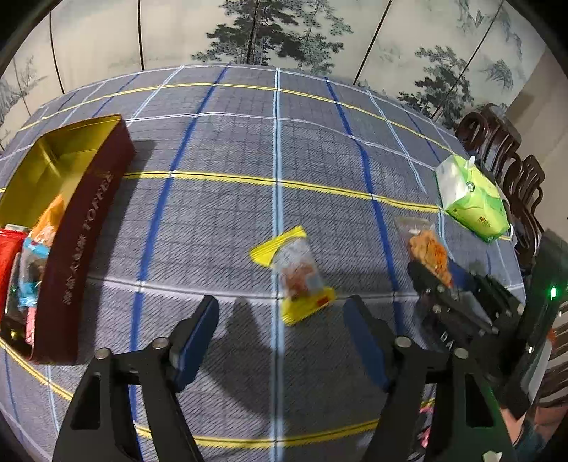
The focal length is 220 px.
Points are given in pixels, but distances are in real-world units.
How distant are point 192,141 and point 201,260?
139 mm

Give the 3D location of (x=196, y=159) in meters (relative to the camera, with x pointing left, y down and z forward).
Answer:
(0.087, -0.082, 0.196)

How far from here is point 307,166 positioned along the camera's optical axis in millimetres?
219

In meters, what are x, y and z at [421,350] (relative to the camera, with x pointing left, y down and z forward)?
(-0.054, 0.043, 0.065)

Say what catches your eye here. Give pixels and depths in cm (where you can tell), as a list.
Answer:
- dark red toffee tin (76, 234)
- small yellow-ended snack packet (296, 273): 14.1 cm
- green tissue pack (472, 197)

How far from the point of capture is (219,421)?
4.11 inches

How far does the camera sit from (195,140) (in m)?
0.21

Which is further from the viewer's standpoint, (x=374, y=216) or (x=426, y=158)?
(x=426, y=158)

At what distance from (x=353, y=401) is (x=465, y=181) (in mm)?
292

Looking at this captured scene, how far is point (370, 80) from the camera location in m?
0.76

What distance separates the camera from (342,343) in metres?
0.15

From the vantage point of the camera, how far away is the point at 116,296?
0.413 feet

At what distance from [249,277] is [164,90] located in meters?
0.34

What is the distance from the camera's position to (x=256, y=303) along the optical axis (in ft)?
0.49

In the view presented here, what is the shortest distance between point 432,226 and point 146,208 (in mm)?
308

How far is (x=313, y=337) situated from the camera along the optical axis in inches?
5.70

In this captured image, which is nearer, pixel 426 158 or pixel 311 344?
pixel 311 344

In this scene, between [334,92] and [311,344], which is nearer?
[311,344]
